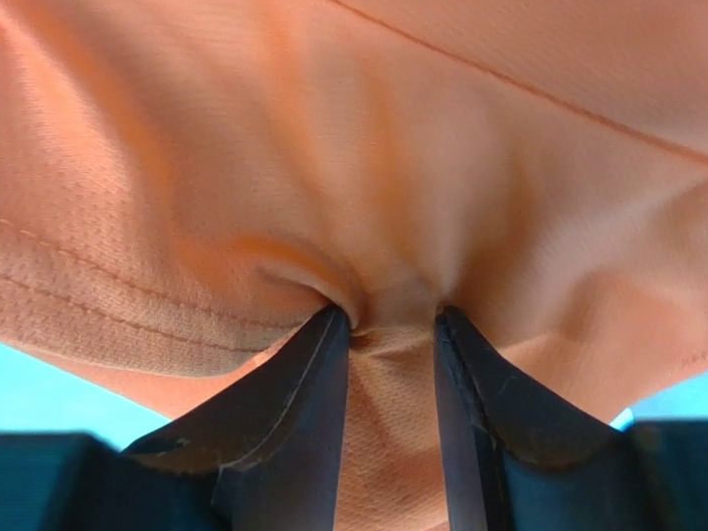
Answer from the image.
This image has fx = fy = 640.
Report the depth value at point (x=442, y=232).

0.140 metres

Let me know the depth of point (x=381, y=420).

0.159 metres

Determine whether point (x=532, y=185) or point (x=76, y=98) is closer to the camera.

point (x=76, y=98)

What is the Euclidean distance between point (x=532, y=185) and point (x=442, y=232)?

0.022 metres

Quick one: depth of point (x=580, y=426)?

0.076 metres

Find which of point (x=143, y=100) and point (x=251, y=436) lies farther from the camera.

point (x=143, y=100)

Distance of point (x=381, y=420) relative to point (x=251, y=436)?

0.087 metres

